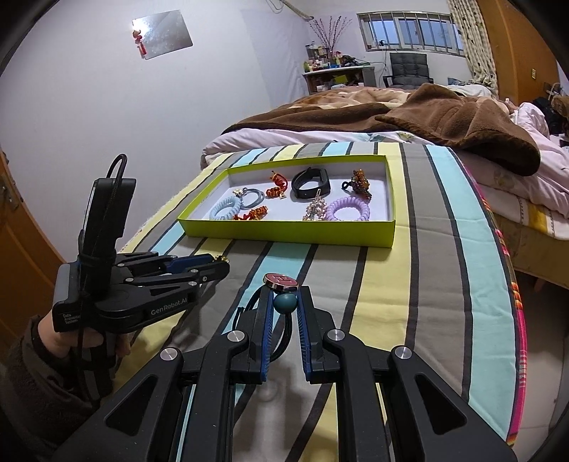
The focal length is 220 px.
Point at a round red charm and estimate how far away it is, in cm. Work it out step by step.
Position in the image: (281, 280)
Endpoints: (263, 278), (297, 286)
Size in pixels = √((297 − 263)² + (286 − 278)²) = 35 px
Actual size ≈ 2.0 cm
Distance from the camera = focal length × actual size / size in pixels = 220 × 2.0 / 35 = 12.6 cm
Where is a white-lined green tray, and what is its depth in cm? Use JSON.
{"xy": [284, 234], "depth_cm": 23.2}
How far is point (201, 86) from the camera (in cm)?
121.0
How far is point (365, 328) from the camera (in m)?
0.147
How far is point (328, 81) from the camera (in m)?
2.076
